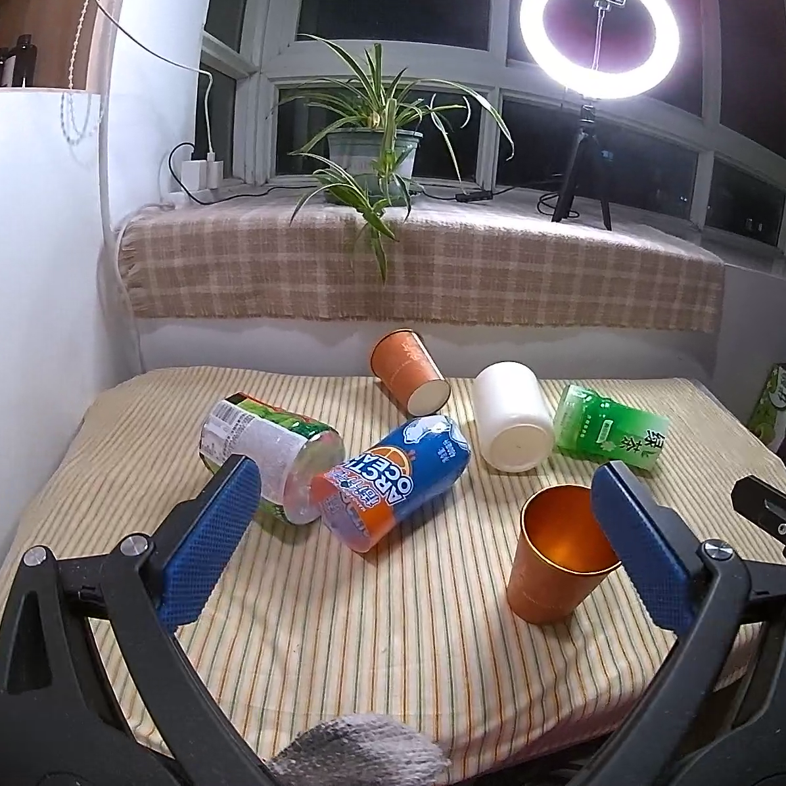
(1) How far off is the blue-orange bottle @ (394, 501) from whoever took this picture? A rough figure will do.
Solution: 27 centimeters
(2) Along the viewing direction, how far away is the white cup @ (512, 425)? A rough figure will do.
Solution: 33 centimeters
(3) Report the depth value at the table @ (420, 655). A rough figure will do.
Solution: 20 centimeters
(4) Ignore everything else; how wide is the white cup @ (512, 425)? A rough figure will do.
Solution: 7 centimeters
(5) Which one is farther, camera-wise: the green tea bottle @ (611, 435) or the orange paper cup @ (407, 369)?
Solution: the orange paper cup
